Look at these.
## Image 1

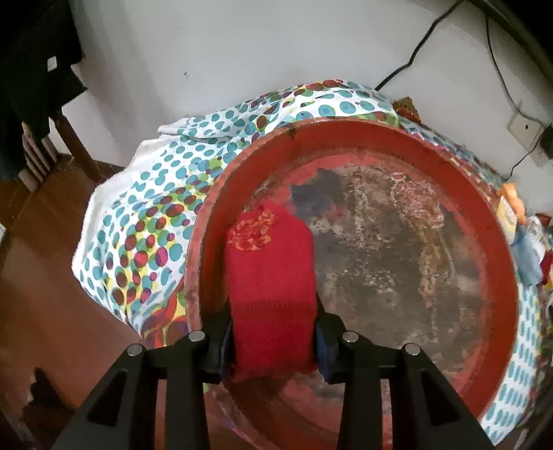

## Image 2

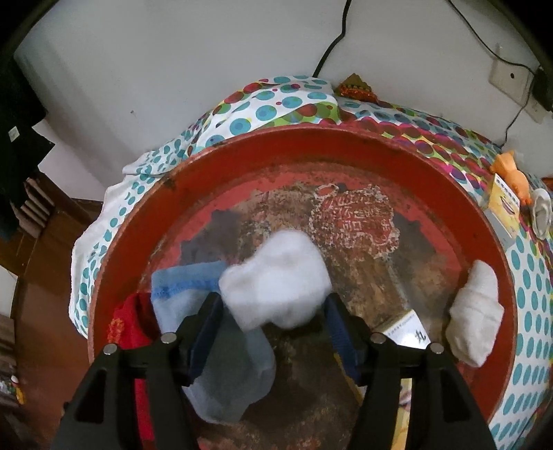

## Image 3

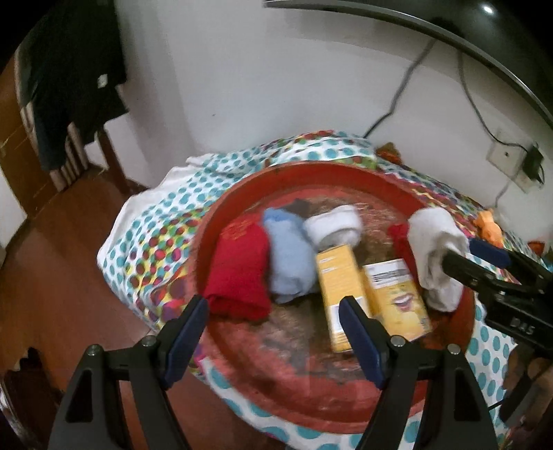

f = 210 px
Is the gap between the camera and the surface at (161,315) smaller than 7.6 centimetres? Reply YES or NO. NO
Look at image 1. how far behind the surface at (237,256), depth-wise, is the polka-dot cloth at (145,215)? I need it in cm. 17.4
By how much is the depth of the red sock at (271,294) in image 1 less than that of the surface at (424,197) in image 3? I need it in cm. 21.7
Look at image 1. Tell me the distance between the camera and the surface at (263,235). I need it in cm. 11.5
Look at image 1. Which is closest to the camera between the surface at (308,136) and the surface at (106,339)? surface at (308,136)
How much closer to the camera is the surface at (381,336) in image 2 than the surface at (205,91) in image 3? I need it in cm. 42.5
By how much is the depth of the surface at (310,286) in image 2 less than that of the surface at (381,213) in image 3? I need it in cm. 18.1
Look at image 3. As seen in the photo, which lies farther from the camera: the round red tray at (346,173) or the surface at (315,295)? round red tray at (346,173)
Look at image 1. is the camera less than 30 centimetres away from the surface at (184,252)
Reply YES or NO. YES
